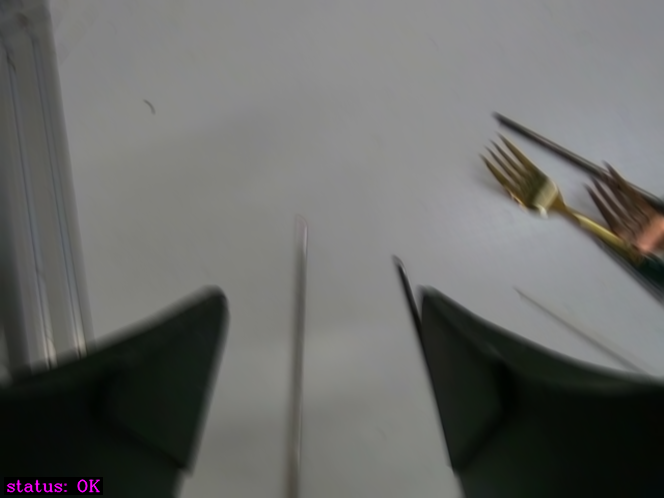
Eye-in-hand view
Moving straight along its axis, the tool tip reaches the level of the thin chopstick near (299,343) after 0.045 metres.
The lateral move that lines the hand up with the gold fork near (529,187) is 0.129 metres to the right.
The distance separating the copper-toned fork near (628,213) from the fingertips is 0.208 metres.
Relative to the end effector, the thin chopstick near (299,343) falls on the left.
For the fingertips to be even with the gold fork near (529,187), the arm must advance 0.111 metres.
